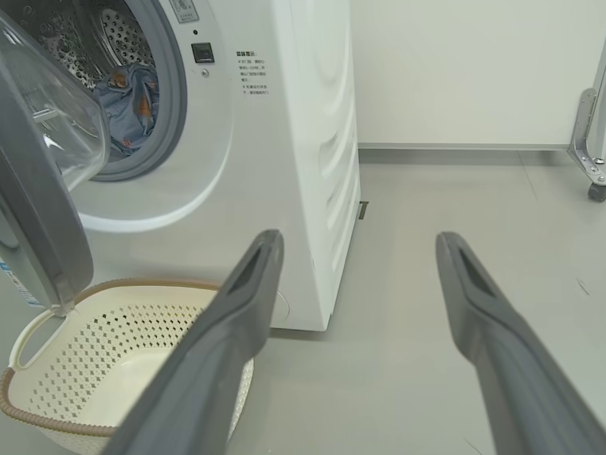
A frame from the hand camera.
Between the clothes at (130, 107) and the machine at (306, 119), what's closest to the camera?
The machine
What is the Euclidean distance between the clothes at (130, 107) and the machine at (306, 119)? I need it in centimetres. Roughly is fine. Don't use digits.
Twenty-six centimetres
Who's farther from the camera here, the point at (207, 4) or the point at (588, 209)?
The point at (588, 209)
